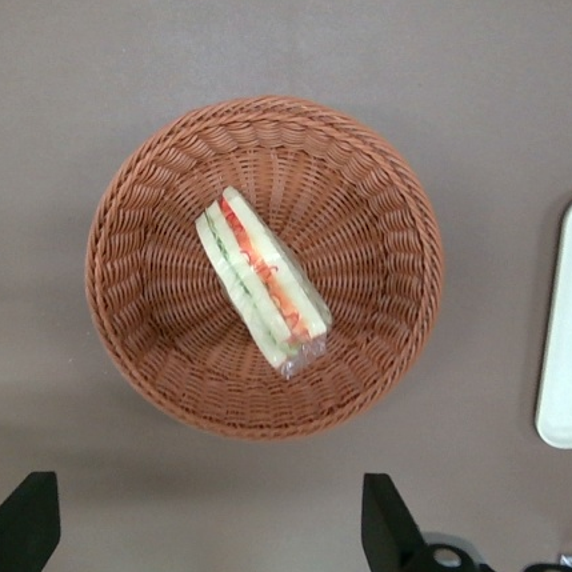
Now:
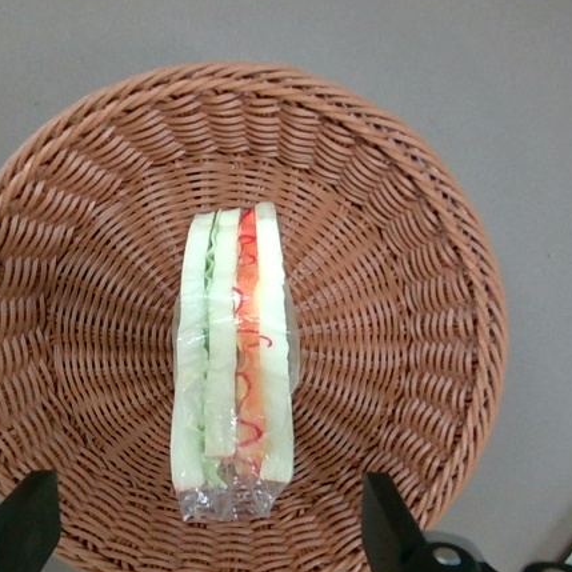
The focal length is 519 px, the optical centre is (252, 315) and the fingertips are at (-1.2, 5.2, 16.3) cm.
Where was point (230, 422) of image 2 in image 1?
[279, 321]
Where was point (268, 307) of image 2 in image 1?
[264, 249]
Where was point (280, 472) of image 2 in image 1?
[319, 329]
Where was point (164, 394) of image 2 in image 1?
[228, 319]
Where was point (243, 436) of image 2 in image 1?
[290, 324]
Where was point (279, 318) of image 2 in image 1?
[273, 251]
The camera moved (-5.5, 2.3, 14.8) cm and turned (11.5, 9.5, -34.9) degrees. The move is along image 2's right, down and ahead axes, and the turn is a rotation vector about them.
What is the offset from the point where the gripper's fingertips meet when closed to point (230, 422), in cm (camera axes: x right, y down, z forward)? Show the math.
In image 1: (279, 321)
Lens distortion: small
Corrected for the turn = (279, 321) rotated by (-11.5, -9.5, 34.9) degrees = (157, 410)
Parallax in x = 157 - 230 = -73 px
Pixels from centre = 157 - 252 = -95 px
Depth = (focal length × move right - pixels from centre × move ahead) / parallax = (519 × (-5.5) - (-95) × 14.8) / (-73) = (-2854.5 - (-1406)) / (-73) = -1448.5 / (-73) = 19.8 cm
Right of the camera = (x - centre x) × depth / focal length = (230 - 252) × 19.8 / 519 = -0.8 cm
Down from the camera = (y - centre y) × depth / focal length = (422 - 315) × 19.8 / 519 = 4.1 cm
Offset = (right, down, depth) - fingertips = (-0.8, 4.1, 19.8) - (-1.2, 5.2, 16.3) = (0.4, -1.1, 3.5) cm
Would the fingertips close on that exact spot? no
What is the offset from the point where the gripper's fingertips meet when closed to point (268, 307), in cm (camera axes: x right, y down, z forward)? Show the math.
In image 1: (264, 249)
Lens distortion: small
Corrected for the turn = (264, 249) rotated by (-11.5, -9.5, 34.9) degrees = (187, 341)
Parallax in x = 187 - 268 = -81 px
Pixels from centre = 187 - 252 = -65 px
Depth = (focal length × move right - pixels from centre × move ahead) / parallax = (519 × (-5.5) - (-65) × 14.8) / (-81) = (-2854.5 - (-962)) / (-81) = -1892.5 / (-81) = 23.4 cm
Right of the camera = (x - centre x) × depth / focal length = (268 - 252) × 23.4 / 519 = 0.7 cm
Down from the camera = (y - centre y) × depth / focal length = (307 - 315) × 23.4 / 519 = -0.4 cm
Offset = (right, down, depth) - fingertips = (0.7, -0.4, 23.4) - (-1.2, 5.2, 16.3) = (1.9, -5.6, 7.1) cm
Would the fingertips close on that exact spot? no
